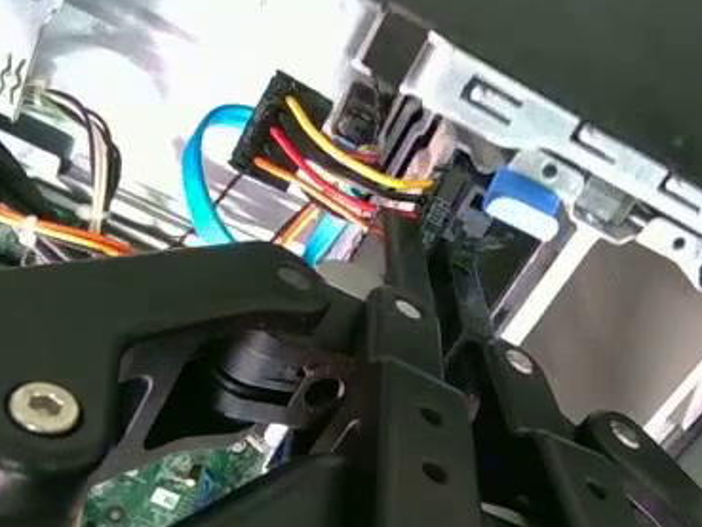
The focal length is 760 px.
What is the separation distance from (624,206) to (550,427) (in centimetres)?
7.7

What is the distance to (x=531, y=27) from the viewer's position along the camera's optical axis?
139mm

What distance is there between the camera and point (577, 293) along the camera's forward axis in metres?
0.301

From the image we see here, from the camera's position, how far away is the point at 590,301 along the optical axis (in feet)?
0.941

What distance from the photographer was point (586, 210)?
173 millimetres

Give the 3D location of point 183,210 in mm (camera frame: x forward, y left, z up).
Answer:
(347, 76, 24)

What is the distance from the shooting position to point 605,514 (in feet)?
0.286

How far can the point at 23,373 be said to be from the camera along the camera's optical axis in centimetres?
7.2

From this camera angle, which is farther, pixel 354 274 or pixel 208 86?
pixel 208 86

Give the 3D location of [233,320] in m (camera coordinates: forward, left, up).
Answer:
(0.100, 0.016, -0.008)

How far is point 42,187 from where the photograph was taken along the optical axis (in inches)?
13.05

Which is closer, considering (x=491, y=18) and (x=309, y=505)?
(x=309, y=505)

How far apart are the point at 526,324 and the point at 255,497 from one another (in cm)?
12.4

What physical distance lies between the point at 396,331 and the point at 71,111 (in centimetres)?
21.3

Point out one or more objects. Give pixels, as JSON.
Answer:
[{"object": "power connector", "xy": [271, 118]}]

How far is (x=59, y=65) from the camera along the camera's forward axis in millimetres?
319

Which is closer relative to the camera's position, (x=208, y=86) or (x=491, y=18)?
(x=491, y=18)
